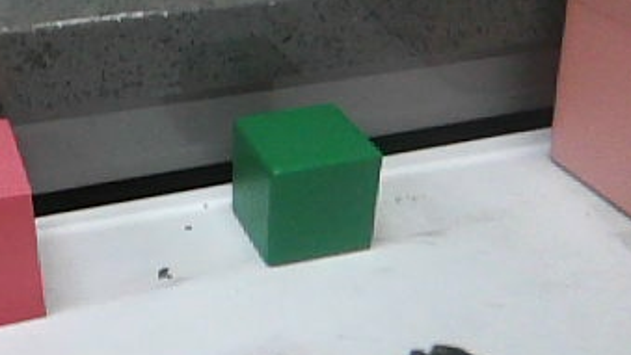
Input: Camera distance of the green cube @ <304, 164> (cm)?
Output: approximately 36.6 centimeters
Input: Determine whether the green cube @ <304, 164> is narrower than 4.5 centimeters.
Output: no
